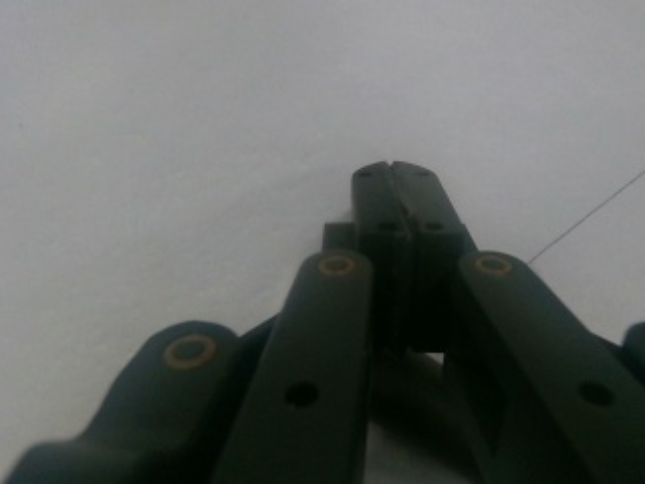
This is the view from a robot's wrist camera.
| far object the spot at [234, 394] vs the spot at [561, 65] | the spot at [561, 65] |
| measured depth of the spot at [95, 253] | 111 millimetres |
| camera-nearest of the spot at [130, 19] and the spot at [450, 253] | the spot at [450, 253] |
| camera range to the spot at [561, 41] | 116 millimetres |
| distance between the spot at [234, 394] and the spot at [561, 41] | 123 millimetres |
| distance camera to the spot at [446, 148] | 114 millimetres |
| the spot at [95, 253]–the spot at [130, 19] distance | 60 millimetres |
